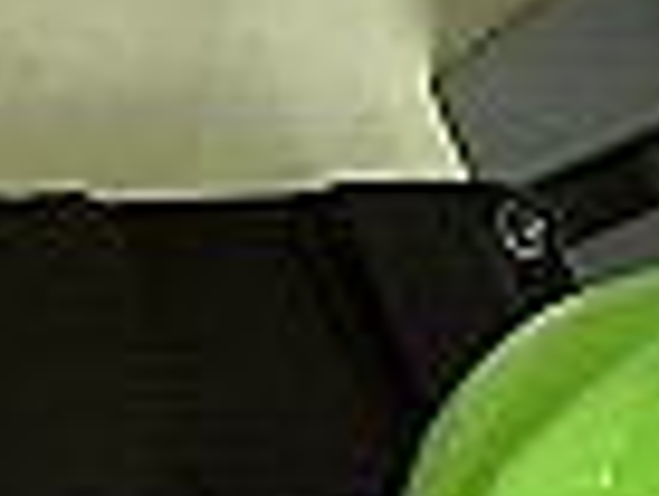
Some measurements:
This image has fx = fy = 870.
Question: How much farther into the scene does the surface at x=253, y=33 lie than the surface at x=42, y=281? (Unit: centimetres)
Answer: 58.6

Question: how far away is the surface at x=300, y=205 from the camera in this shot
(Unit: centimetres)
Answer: 70.6

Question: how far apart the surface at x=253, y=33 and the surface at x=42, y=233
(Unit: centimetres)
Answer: 63.4

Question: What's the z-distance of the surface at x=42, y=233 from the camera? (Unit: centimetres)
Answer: 51.5

